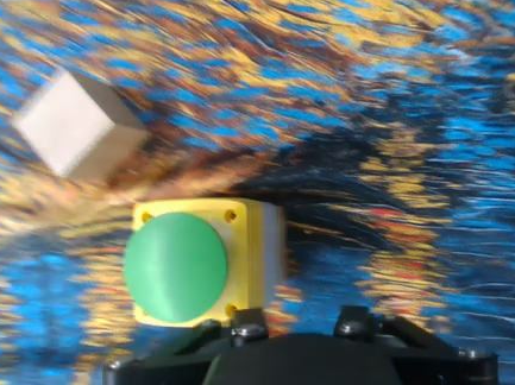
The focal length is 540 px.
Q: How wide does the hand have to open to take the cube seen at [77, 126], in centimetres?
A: around 8.3 cm
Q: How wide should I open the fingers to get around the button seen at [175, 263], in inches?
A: around 2.3 in
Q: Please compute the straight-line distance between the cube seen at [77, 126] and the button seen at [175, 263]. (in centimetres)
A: around 17.1 cm
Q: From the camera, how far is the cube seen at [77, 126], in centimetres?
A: around 40.3 cm
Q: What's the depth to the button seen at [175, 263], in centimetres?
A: around 29.1 cm
